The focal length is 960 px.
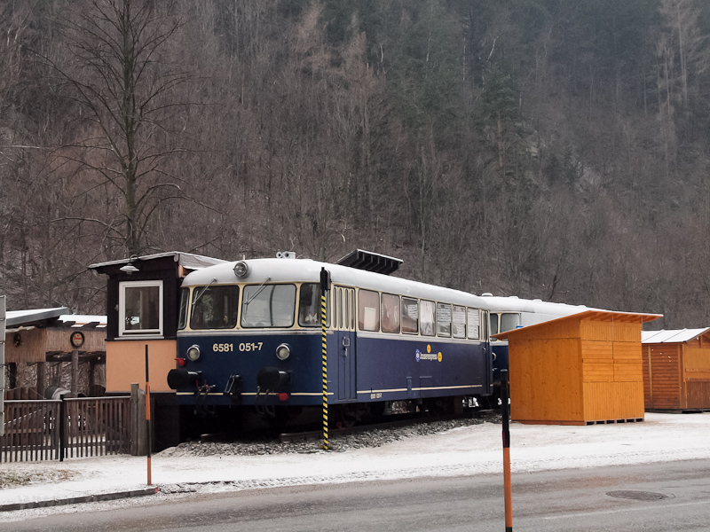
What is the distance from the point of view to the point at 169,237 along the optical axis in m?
44.1

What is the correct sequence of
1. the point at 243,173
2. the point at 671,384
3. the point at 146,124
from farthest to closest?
1. the point at 243,173
2. the point at 146,124
3. the point at 671,384

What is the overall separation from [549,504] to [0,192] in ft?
123

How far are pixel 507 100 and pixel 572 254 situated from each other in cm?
1531

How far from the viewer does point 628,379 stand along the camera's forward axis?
77.6 ft

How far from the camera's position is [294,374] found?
57.3ft

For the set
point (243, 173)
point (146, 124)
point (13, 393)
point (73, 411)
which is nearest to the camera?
point (73, 411)

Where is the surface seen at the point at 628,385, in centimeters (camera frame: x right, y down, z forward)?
(672, 293, 2367)

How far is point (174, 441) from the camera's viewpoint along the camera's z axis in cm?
1820

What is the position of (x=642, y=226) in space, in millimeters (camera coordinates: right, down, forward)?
(23035, -3159, 77125)

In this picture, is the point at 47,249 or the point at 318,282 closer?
the point at 318,282

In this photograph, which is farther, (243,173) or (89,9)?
(243,173)

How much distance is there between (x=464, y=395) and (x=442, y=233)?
35900 millimetres

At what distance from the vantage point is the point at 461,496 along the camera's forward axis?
439 inches

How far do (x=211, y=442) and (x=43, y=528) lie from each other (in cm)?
852

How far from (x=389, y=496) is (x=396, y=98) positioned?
58644 mm

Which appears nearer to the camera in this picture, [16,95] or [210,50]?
[16,95]

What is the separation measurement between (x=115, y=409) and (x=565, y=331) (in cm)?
1069

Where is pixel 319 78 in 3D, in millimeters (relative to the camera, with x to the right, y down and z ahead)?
(-2642, -13797, 70875)

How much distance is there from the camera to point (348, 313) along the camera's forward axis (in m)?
18.6

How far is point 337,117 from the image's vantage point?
61094mm

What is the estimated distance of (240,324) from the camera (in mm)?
17922

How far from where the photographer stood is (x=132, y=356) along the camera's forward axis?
1858 cm
